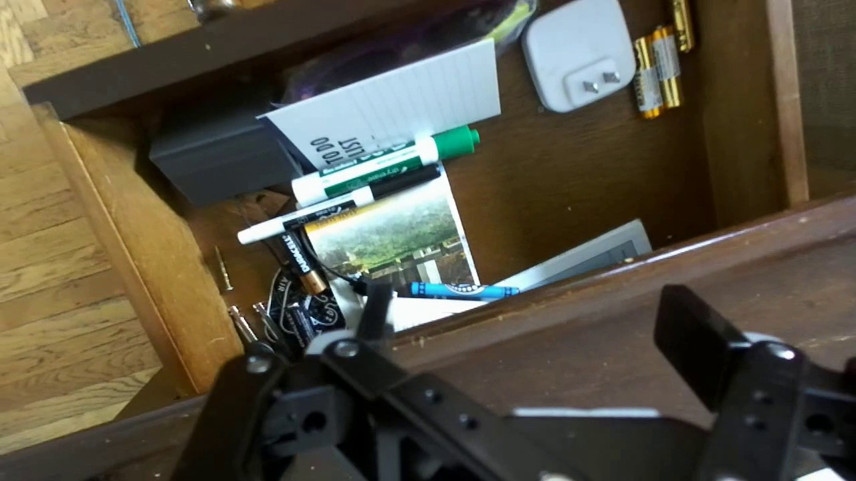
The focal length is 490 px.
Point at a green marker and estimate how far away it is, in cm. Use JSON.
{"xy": [349, 176], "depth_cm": 30.4}
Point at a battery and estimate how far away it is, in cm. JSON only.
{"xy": [646, 82], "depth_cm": 30.4}
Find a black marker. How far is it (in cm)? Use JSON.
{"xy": [396, 184], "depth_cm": 31.3}
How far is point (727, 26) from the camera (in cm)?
27.3
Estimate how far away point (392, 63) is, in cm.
27.3
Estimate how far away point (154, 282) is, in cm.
27.7
